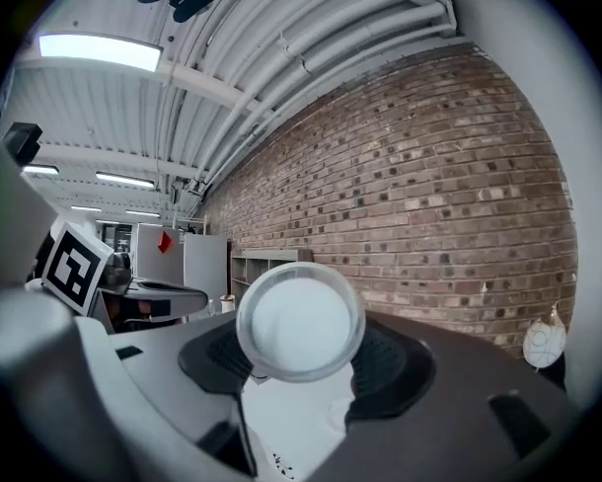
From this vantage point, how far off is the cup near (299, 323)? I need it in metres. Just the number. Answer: 0.068
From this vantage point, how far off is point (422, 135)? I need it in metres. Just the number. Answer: 0.486
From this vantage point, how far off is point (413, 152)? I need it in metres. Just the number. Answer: 0.527
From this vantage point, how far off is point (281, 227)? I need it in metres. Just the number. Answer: 1.110
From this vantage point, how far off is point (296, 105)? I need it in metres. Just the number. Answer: 1.014
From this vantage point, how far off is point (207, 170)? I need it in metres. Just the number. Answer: 2.089
